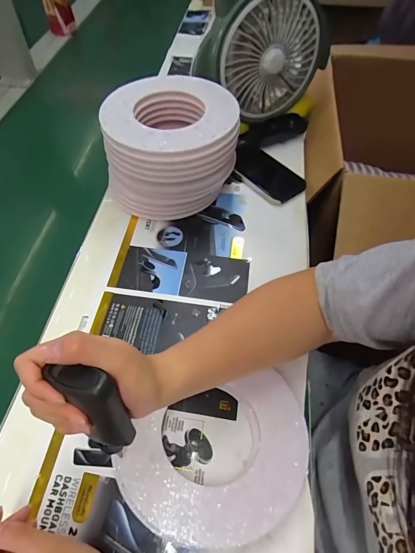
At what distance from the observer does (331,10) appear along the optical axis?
1.824 m

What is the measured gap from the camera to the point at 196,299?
466 mm

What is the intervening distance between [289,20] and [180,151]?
0.364 meters

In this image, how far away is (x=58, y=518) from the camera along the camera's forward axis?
0.311 meters

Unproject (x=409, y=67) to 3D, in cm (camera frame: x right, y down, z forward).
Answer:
(42.9, -44.4, 78.6)

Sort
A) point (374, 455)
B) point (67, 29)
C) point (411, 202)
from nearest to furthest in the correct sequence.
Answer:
1. point (374, 455)
2. point (411, 202)
3. point (67, 29)

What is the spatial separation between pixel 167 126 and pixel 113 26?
1251 millimetres

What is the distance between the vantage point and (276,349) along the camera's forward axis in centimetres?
36.0

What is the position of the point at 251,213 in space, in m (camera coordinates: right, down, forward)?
(0.067, -0.099, 0.560)

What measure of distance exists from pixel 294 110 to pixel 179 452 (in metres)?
0.652

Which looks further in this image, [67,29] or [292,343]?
[67,29]

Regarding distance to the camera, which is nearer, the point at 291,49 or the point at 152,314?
the point at 152,314

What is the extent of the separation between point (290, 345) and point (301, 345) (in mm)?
14

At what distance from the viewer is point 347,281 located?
0.341 m

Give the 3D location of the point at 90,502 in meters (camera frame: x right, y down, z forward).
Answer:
(-0.118, 0.228, 0.321)

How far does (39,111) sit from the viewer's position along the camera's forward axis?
691 mm

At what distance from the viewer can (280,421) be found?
35.9 centimetres

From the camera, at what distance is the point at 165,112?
54.3cm

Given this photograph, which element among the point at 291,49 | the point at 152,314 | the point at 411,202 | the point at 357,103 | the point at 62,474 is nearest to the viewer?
the point at 62,474

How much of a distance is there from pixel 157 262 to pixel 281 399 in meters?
0.255

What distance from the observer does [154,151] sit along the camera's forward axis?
1.434ft

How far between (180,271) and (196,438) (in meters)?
0.229

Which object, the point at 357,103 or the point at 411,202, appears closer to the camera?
the point at 411,202
